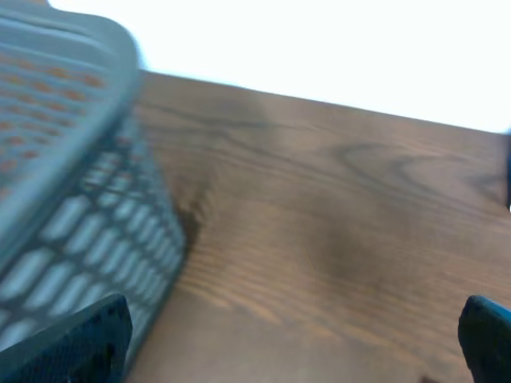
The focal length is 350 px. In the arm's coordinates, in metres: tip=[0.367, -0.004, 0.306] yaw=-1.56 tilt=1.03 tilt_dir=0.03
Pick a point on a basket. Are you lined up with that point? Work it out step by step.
Basket: at (66, 234)
Where the gripper would land if it went straight down: below the image
Error right in the image ≈ -0.135 m
Error up in the image ≈ 0.065 m
Image right, in the arm's axes = (cos(yaw), sin(yaw)) = (cos(-1.56), sin(-1.56)) = (0.011, -1.000)
Image up, in the arm's axes = (-sin(yaw), cos(yaw)) = (1.000, 0.011)
Move = error right × image right + error up × image up = -0.135 × (0.011, -1.000) + 0.065 × (1.000, 0.011) = (0.064, 0.136) m
New position = tip + move = (0.367, -0.004) + (0.064, 0.136) = (0.431, 0.132) m
Distance to move = √(0.064² + 0.136²) = 0.150 m
Lined up (within 0.02 m)? 0.150 ≥ 0.02, so no
